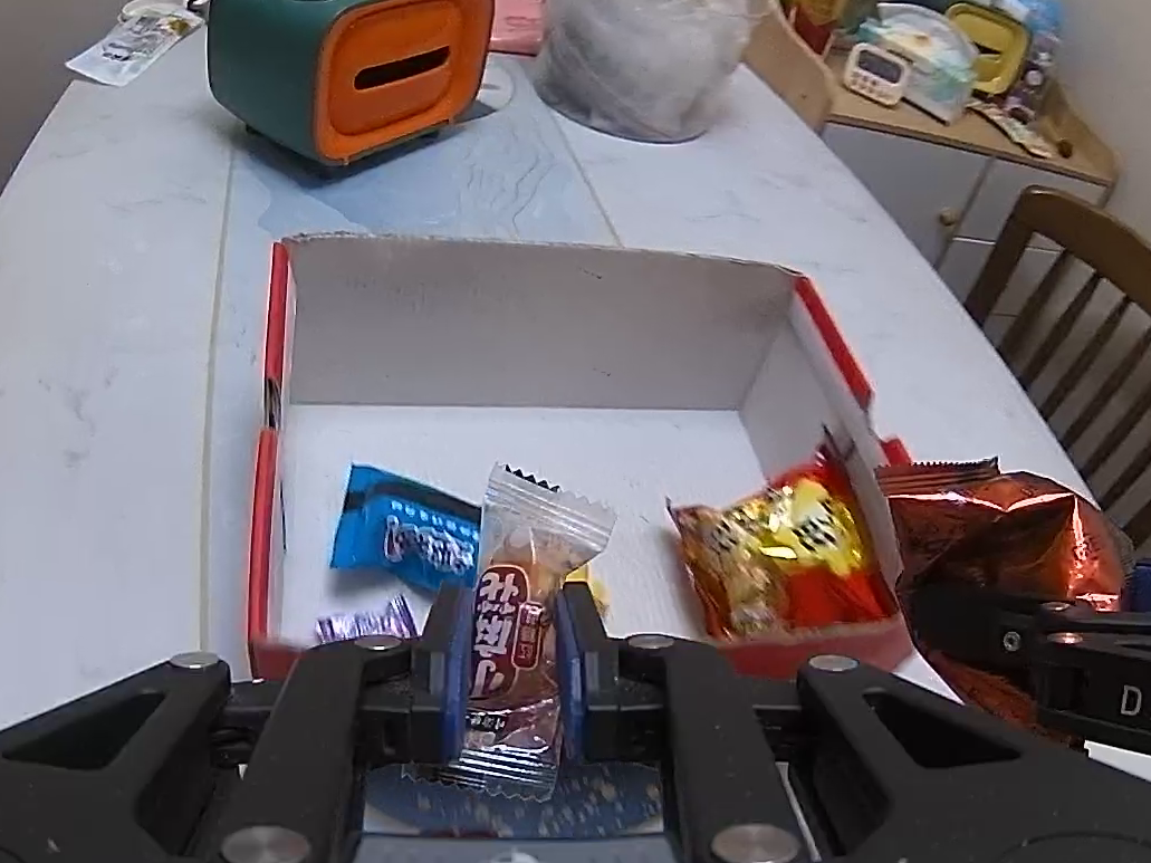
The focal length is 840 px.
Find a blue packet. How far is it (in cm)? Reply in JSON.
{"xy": [402, 536], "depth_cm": 35.7}
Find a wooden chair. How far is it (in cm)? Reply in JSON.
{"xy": [1124, 339], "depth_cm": 90.7}
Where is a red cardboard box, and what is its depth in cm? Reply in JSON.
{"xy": [281, 373], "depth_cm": 32.9}
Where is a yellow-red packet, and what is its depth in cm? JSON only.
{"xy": [777, 552], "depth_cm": 35.1}
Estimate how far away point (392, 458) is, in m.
0.43
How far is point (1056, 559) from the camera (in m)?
0.18
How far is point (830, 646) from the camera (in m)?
0.28
